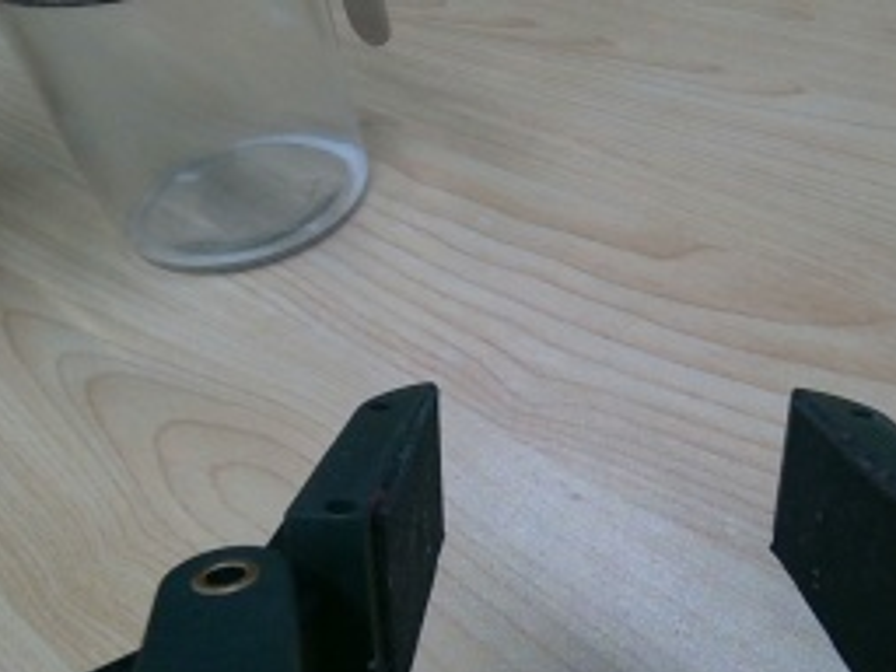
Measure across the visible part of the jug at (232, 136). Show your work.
Real size ≈ 7.4 cm
Opposite edges: (64, 136), (358, 136)
Apparent size = 358 - 64 = 294 px
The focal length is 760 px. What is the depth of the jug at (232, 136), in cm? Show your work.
Depth = focal length · real size / apparent size = 760 · 7.4 / 294 = 19.1 cm
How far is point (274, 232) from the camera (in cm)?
21.4
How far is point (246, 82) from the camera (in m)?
0.189
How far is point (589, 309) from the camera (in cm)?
19.7
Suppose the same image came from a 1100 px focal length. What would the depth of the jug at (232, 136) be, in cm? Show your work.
Depth = focal length · real size / apparent size = 1100 · 7.4 / 294 = 27.7 cm
